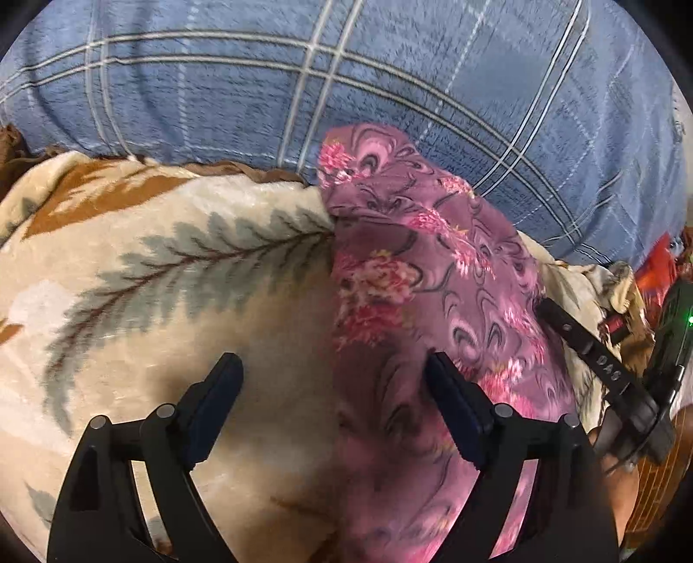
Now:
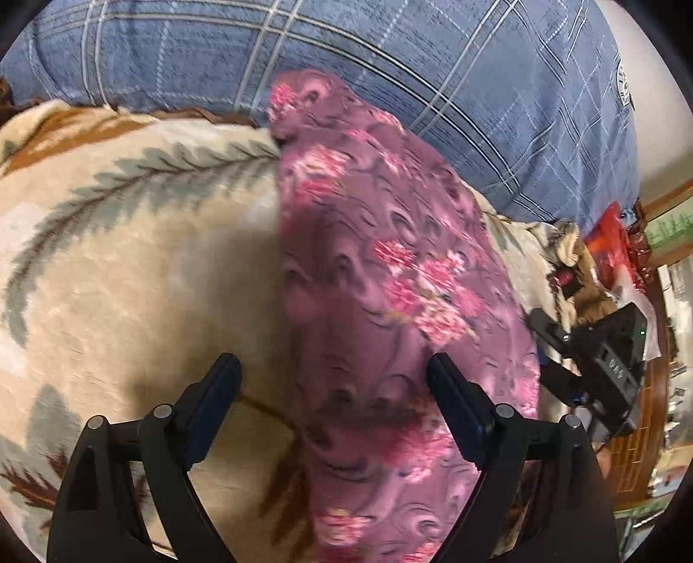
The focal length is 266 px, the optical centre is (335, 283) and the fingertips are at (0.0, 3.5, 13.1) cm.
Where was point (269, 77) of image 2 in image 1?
[316, 129]
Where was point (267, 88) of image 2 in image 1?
[315, 142]
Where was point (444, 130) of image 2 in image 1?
[513, 187]
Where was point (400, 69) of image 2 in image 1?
[470, 119]
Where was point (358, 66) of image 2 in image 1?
[422, 116]
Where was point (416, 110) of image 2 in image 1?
[485, 166]
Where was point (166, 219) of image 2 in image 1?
[207, 327]
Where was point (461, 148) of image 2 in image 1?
[528, 204]
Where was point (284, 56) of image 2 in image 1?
[332, 107]
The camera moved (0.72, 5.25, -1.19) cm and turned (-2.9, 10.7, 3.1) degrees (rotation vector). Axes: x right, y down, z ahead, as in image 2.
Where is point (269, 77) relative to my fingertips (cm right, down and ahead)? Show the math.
Same point in image 1: (316, 129)
Lens distortion: too large to triangulate
Estimated depth ≈ 16.4 cm
Right of the camera ≈ -5.4 cm
Down from the camera ≈ -16.8 cm
Offset = (right, down, depth) − fingertips = (-5.4, -16.8, 16.4) − (0.0, 3.5, 13.1) = (-5.4, -20.3, 3.3) cm
Would the fingertips close on that exact spot? no
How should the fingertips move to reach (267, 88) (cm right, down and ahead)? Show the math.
Same point in image 1: (315, 142)
Lens distortion: too large to triangulate
Estimated depth ≈ 17.3 cm
Right of the camera ≈ -5.7 cm
Down from the camera ≈ -16.3 cm
Offset = (right, down, depth) − fingertips = (-5.7, -16.3, 17.3) − (0.0, 3.5, 13.1) = (-5.7, -19.8, 4.2) cm
Would the fingertips close on that exact spot? no
